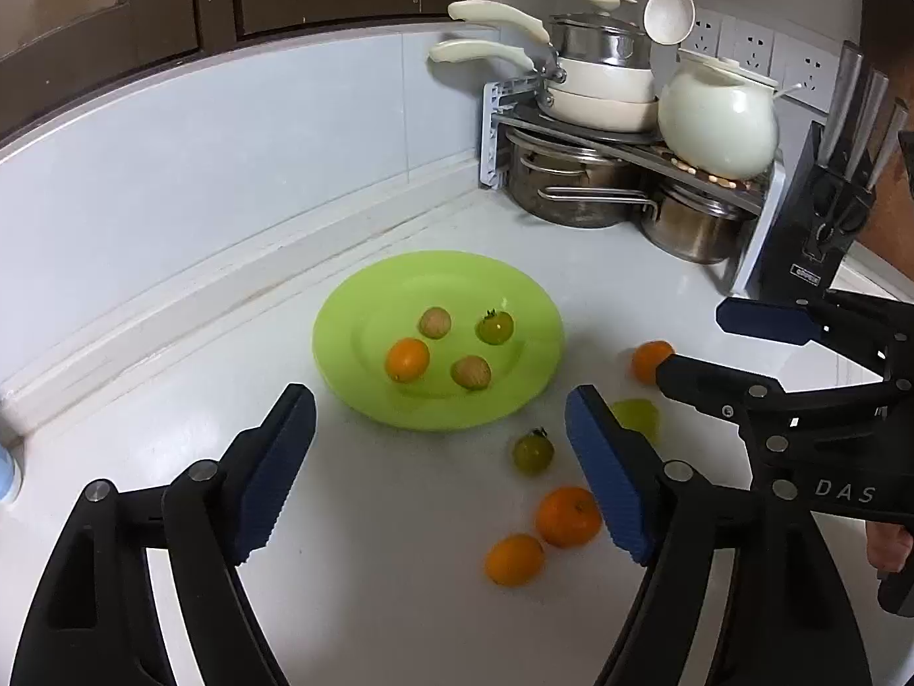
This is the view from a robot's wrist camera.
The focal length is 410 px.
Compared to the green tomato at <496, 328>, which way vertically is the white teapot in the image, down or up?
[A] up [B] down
[A] up
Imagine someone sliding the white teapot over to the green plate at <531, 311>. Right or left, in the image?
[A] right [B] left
[B] left
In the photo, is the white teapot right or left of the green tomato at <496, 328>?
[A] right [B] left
[A] right
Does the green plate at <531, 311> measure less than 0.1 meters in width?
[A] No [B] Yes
[A] No
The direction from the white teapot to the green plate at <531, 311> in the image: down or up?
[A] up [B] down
[B] down
